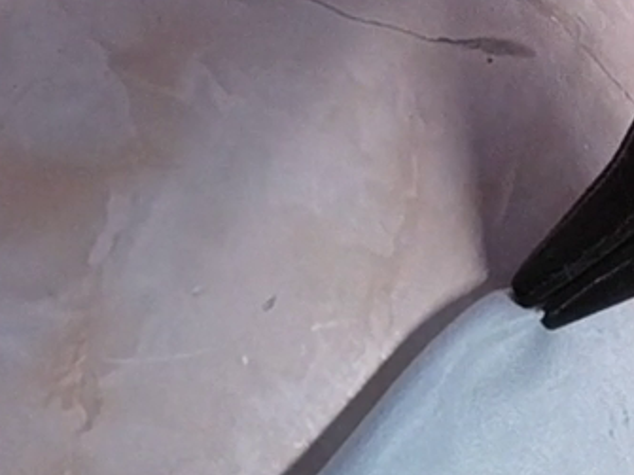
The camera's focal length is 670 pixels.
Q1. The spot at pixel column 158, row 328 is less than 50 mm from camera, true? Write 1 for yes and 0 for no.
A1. 0

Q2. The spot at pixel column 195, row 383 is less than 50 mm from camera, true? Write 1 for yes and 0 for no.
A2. 0

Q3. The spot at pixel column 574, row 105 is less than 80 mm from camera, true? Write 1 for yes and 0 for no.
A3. 0

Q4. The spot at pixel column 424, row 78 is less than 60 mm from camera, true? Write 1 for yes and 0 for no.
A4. 0

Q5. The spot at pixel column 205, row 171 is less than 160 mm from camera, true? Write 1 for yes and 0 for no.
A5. 1

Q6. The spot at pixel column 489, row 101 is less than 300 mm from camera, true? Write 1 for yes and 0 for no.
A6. 1

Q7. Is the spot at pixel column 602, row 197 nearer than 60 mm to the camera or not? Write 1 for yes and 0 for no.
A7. 0

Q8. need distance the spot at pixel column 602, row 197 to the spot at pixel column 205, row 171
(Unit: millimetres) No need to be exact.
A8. 67

